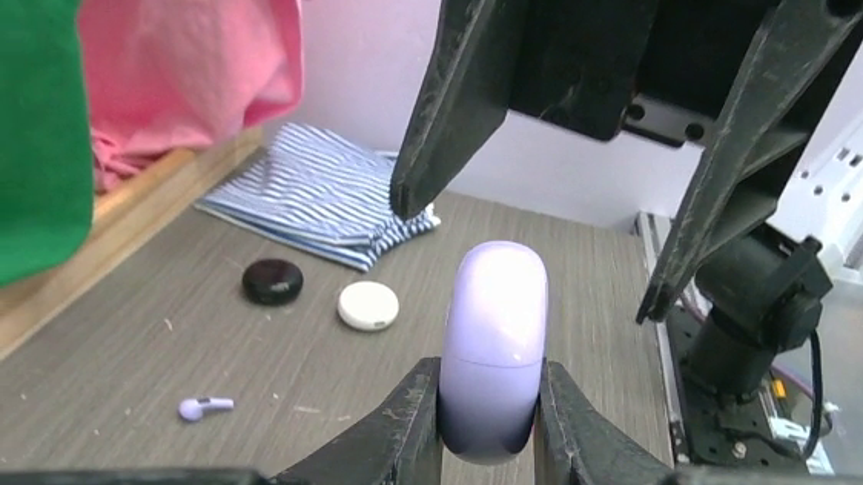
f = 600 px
Query: Can you tell how far the lilac case seen at <499, 304> is from the camera (m)? Reply in plain English.
Result: Measured from the camera, the lilac case seen at <499, 304> is 0.118 metres away.
Query: Can you tell how far the striped cloth seen at <315, 197> is from the camera (m)? Reply in plain English.
Result: Measured from the camera, the striped cloth seen at <315, 197> is 0.612 metres away.
Query: Set the gripper width for the lilac case seen at <499, 304>: how wide is it (m)? Reply in plain English.
Result: In reality, the lilac case seen at <499, 304> is 0.019 metres wide.
Query: The lilac case seen at <499, 304> — real length (m)? Reply in plain English.
Result: Taking its longest dimension, the lilac case seen at <499, 304> measures about 0.046 metres.
